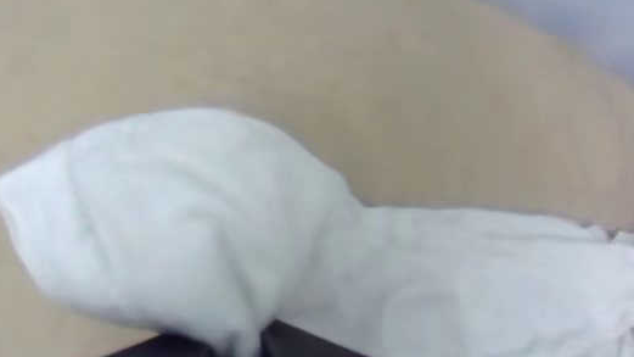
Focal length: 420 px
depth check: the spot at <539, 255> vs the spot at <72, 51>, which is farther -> spot at <539, 255>
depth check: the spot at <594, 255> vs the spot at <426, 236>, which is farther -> spot at <594, 255>
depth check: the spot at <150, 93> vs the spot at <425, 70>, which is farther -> spot at <425, 70>
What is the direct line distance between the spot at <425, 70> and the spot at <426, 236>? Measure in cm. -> 11.7
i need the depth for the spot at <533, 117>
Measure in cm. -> 30.6
